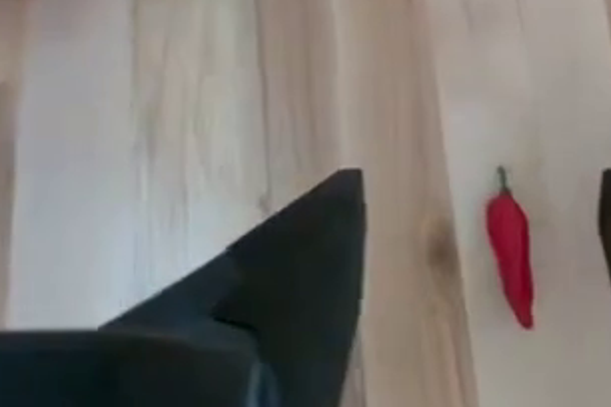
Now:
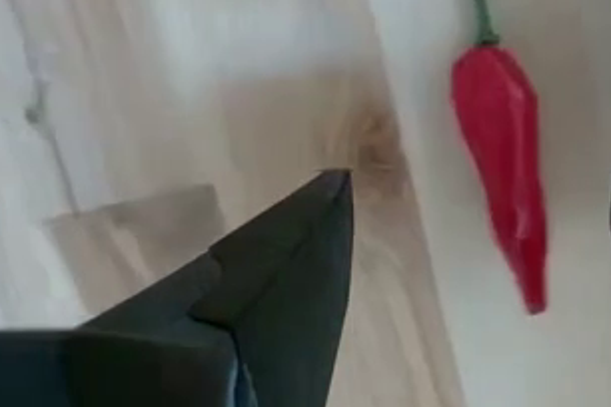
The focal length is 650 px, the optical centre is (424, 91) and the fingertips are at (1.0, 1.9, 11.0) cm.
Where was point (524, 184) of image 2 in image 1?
[521, 262]
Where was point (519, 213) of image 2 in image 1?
[517, 277]
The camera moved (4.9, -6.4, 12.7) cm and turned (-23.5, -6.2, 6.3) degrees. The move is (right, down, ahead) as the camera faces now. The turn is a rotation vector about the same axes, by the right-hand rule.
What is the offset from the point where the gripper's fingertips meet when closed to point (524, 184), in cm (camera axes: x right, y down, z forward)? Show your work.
In image 1: (521, 262)
Lens distortion: small
Without the rotation = (521, 262) rotated by (23.5, 6.2, -6.3) degrees = (596, -24)
Shift in y = -24 - 184 = -208 px
Pixels from centre = -24 - 91 = -115 px
Depth = (focal length · move down - pixels from centre · move ahead) / shift = (650 · (-6.4) - (-115) · 12.7) / (-208) = (-4160 - (-1460.5)) / (-208) = -2699.5 / (-208) = 13.0 cm
Right of the camera = (x - centre x) · depth / focal length = (524 - 424) · 13.0 / 650 = 2.0 cm
Down from the camera = (y - centre y) · depth / focal length = (184 - 91) · 13.0 / 650 = 1.9 cm
From the fingertips = (right, down, depth) - fingertips = (2.0, 1.9, 13.0) - (1.0, 1.9, 11.0) = (1.0, 0.0, 2.0) cm
Between the fingers? no
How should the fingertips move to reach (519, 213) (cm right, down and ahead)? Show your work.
In image 1: (517, 277)
Lens distortion: small
Without the rotation = (517, 277) rotated by (23.5, 6.2, -6.3) degrees = (593, -9)
Shift in y = -9 - 213 = -222 px
Pixels from centre = -9 - 91 = -100 px
Depth = (focal length · move down - pixels from centre · move ahead) / shift = (650 · (-6.4) - (-100) · 12.7) / (-222) = (-4160 - (-1270)) / (-222) = -2890 / (-222) = 13.0 cm
Right of the camera = (x - centre x) · depth / focal length = (519 - 424) · 13.0 / 650 = 1.9 cm
Down from the camera = (y - centre y) · depth / focal length = (213 - 91) · 13.0 / 650 = 2.4 cm
From the fingertips = (right, down, depth) - fingertips = (1.9, 2.4, 13.0) - (1.0, 1.9, 11.0) = (0.9, 0.5, 2.0) cm
Between the fingers? no
